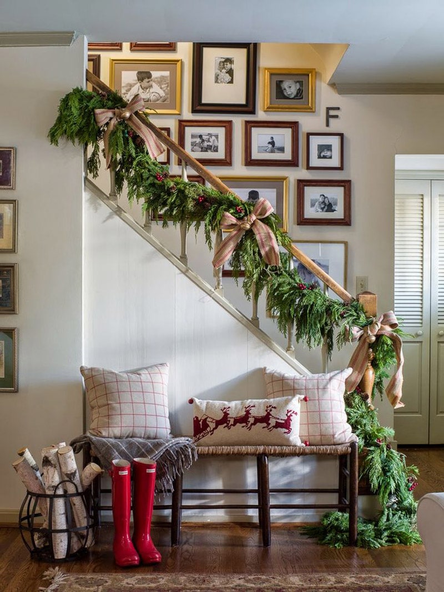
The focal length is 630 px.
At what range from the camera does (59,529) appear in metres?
2.87

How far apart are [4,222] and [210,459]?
1.69 metres

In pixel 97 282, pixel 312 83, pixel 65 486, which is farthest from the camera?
pixel 312 83

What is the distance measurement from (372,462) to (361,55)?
7.80ft

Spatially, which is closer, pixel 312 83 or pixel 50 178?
pixel 50 178

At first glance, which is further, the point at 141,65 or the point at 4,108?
the point at 141,65

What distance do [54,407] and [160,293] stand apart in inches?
33.0

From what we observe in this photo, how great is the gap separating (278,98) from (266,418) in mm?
2372

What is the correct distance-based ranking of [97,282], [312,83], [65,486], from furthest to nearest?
1. [312,83]
2. [97,282]
3. [65,486]

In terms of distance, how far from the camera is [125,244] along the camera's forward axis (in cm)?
346

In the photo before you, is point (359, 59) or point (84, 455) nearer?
point (84, 455)

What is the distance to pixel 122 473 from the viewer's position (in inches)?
111

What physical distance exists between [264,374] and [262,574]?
1.01m

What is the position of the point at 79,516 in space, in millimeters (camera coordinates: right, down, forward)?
(-656, 1015, 2928)

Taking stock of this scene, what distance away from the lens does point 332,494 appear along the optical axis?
342 centimetres

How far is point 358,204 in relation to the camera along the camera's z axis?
442 cm

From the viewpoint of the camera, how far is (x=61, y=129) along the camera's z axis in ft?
11.0

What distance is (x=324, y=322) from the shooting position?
11.0 feet

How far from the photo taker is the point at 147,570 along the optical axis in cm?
279

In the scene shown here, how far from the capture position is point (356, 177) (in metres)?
4.43

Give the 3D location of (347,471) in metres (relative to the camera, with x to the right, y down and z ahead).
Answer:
(0.65, 0.90, 3.28)

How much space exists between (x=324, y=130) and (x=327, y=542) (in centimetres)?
271

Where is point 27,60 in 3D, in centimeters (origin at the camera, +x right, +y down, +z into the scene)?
(-105, -127, 343)
